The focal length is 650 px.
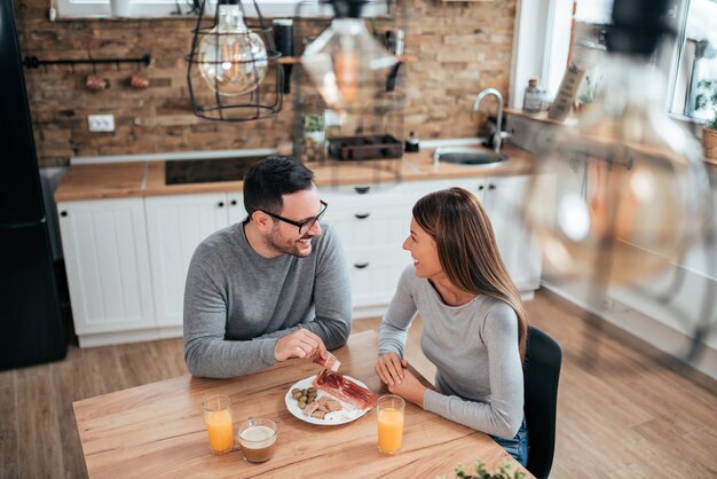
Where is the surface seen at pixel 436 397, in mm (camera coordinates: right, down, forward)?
(189, 378, 1571)

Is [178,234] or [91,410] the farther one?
[178,234]

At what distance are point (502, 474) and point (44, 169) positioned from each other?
3163mm

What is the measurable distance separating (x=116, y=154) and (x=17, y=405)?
141 cm

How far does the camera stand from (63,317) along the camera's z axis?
3.62m

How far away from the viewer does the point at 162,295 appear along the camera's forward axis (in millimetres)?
3309

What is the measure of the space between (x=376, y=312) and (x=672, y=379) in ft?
5.05

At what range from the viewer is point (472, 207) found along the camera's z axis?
166 cm

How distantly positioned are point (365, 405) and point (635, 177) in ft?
4.19

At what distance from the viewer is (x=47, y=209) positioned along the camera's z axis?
353 centimetres

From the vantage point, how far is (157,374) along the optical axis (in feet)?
10.3

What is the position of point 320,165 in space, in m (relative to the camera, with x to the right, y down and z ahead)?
(-0.07, -0.14, 1.24)

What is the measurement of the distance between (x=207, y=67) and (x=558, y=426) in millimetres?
2083

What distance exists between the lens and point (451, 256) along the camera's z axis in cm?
165

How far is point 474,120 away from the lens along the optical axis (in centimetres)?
409

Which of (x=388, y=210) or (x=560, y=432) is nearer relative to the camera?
(x=560, y=432)

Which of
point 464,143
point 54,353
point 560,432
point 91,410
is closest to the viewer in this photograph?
point 91,410

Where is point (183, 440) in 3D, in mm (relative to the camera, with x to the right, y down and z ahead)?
(-395, 454, 1478)

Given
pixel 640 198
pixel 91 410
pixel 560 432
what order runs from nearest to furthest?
pixel 640 198
pixel 91 410
pixel 560 432

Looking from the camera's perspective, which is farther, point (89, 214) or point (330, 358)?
point (89, 214)

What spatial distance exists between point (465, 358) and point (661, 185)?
1.39 metres

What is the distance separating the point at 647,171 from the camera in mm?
383

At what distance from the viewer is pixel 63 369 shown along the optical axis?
316cm
